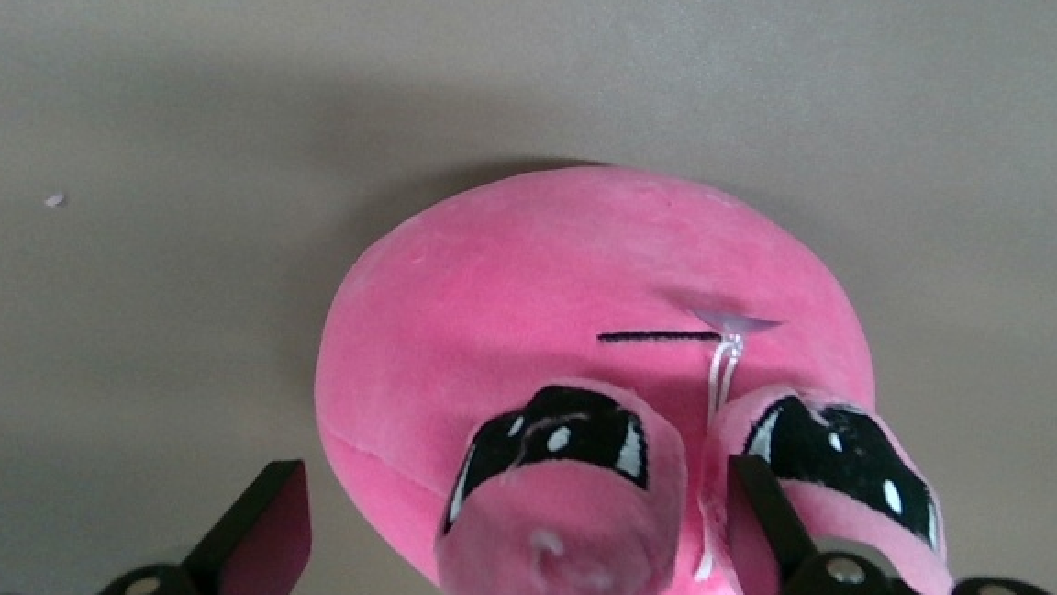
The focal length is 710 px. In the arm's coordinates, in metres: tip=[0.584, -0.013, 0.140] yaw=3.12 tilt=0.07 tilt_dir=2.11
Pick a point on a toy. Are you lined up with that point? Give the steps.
Toy: at (555, 351)
Spot straight below the gripper: (518, 471)
Error right in the picture ≈ 0.010 m
Error up in the picture ≈ 0.021 m
Picture right, in the arm's axes = (cos(yaw), sin(yaw)) = (cos(3.12), sin(3.12)) = (-1.000, 0.022)
Picture up, in the arm's axes = (-sin(yaw), cos(yaw)) = (-0.022, -1.000)
Move = error right × picture right + error up × picture up = 0.010 × (-1.000, 0.022) + 0.021 × (-0.022, -1.000) = (-0.010, -0.021) m
Target = tip + move = (0.584, -0.013) + (-0.010, -0.021) = (0.574, -0.034) m
Length of the move = √((-0.010)² + (-0.021)²) = 0.023 m
Lined up (within 0.02 m)? 0.023 ≥ 0.02, so no
